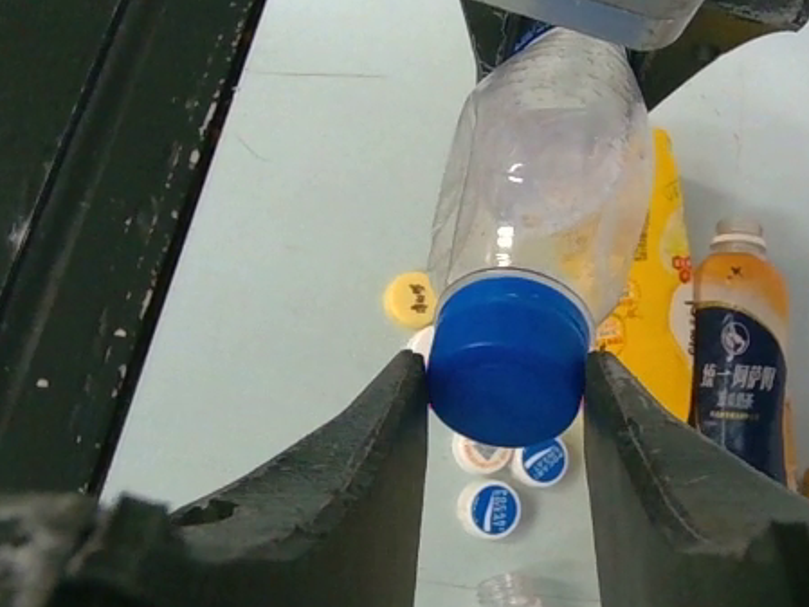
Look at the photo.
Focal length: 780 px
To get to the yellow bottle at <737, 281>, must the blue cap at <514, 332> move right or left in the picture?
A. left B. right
B

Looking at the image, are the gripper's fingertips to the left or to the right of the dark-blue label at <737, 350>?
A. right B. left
B

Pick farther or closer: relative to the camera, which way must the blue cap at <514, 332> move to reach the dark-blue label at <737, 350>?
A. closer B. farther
B

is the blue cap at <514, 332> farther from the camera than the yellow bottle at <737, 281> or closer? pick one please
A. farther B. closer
B

